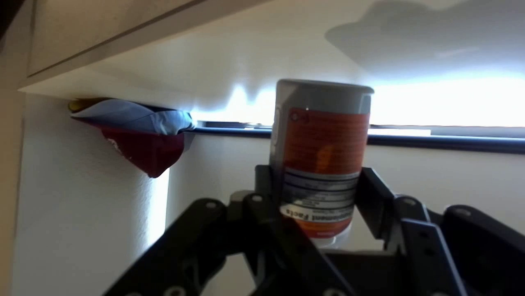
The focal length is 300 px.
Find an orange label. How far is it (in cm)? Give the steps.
Pixel: (323, 143)
Edge pixels: (318, 237), (328, 112)
Span in the image = sqrt((328 - 318)^2 + (237 - 112)^2) = 125 px
Actual span ≈ 6.2 cm
Distance from the camera = focal length * actual span / span in the image = 300 * 6.2 / 125 = 14.9 cm
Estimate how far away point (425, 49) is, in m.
0.197
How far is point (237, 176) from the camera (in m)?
0.709
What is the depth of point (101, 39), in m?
0.367
